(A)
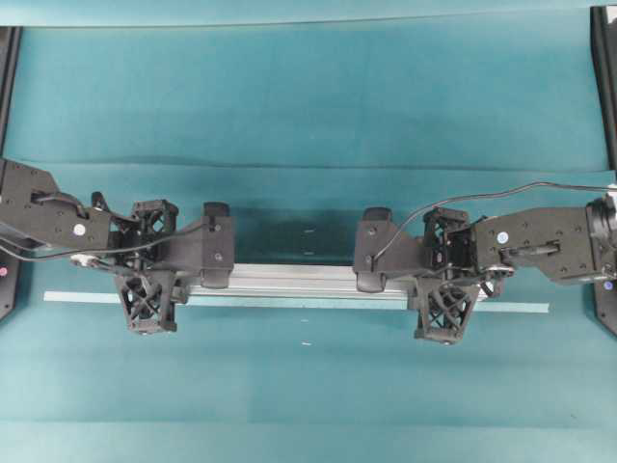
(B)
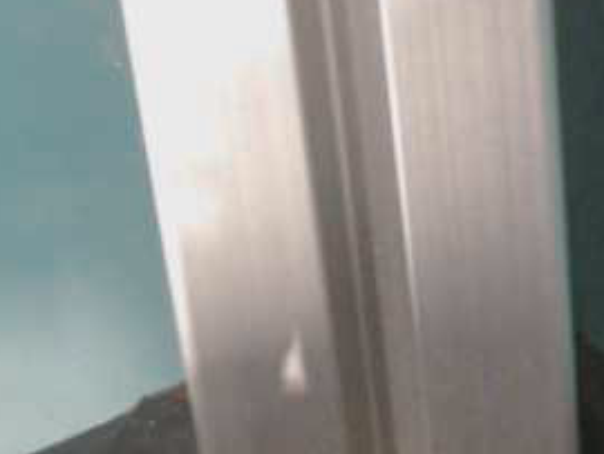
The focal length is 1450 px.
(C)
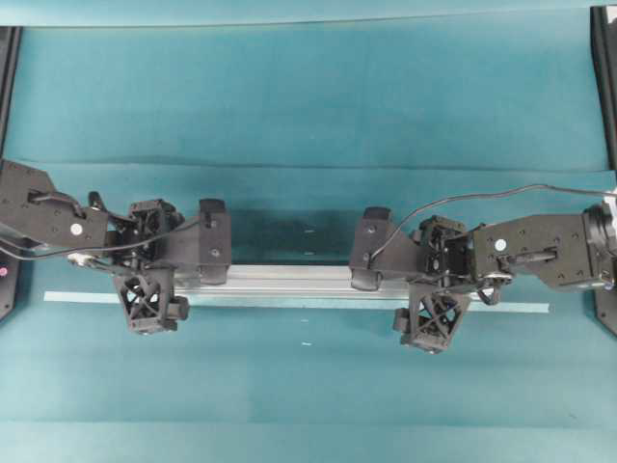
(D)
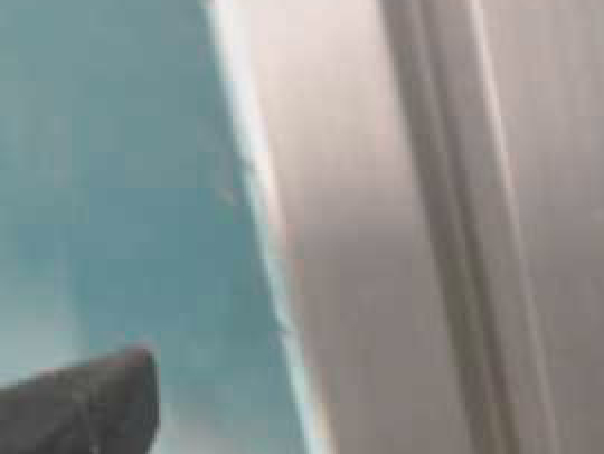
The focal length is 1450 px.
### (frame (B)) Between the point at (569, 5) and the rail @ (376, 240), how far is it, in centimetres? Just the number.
5.7

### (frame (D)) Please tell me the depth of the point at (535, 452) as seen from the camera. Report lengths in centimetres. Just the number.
11.2

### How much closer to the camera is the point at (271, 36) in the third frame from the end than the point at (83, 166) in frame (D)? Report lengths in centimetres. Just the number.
6.0

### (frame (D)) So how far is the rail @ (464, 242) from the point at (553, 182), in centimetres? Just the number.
0.8

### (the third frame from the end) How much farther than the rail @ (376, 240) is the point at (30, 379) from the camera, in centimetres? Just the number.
5.9

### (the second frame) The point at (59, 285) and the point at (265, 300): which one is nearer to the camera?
point at (265, 300)

